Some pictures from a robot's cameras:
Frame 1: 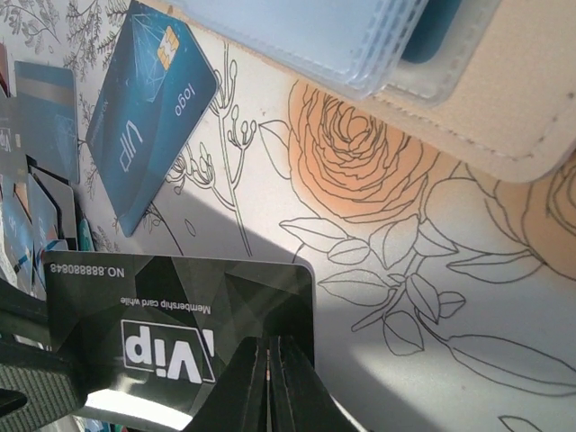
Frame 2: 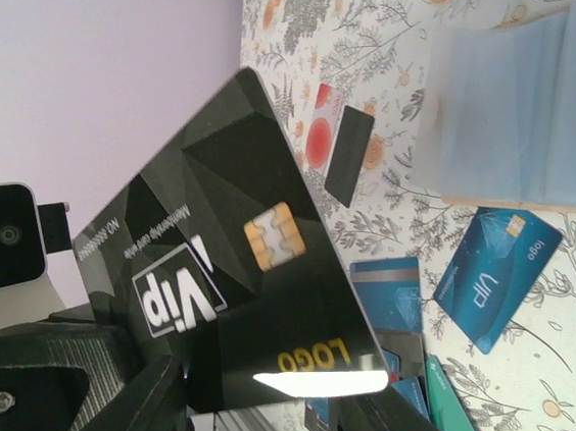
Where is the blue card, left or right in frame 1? Left
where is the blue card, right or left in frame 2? Right
